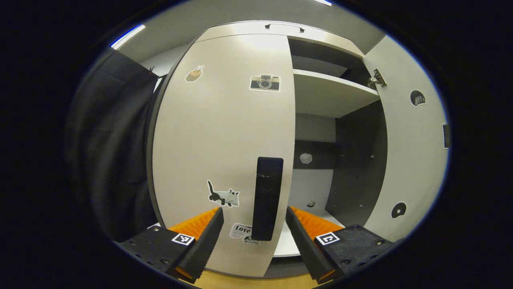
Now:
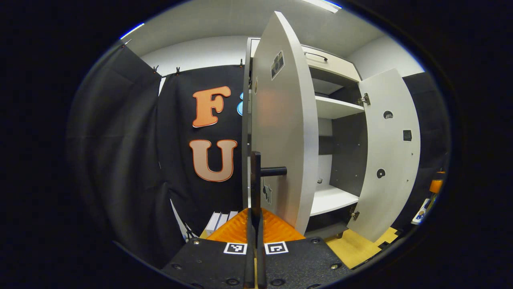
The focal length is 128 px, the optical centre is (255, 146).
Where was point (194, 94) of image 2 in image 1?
hidden
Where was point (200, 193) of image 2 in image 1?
hidden
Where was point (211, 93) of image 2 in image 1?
hidden
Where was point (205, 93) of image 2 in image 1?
hidden
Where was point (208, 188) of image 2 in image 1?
hidden
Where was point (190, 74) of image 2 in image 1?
hidden
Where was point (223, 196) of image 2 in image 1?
hidden
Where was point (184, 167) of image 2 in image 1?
hidden
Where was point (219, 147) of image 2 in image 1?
hidden
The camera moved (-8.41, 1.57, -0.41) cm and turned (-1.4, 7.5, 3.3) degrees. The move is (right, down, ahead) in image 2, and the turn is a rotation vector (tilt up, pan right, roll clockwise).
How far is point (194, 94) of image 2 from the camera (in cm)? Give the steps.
In image 1: hidden, so can't triangulate
Depth ≈ 28.0 cm
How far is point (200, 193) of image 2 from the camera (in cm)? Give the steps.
In image 1: hidden, so can't triangulate
Depth ≈ 30.1 cm
